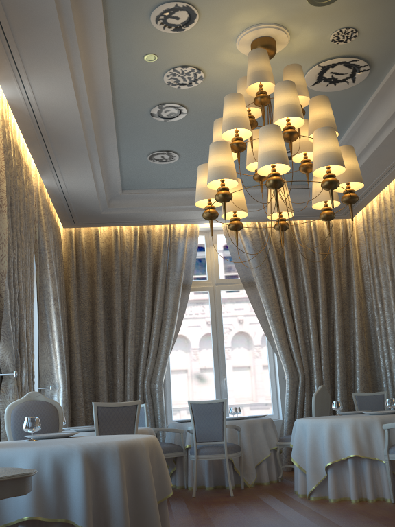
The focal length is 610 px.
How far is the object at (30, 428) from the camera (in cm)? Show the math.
Endpoints: (31, 416), (31, 441)
Real span ≈ 17.9 cm
Apparent span = 441 - 416 = 25 px
Distance = focal length × real span / apparent span = 610 × 17.9 / 25 = 436.8 cm
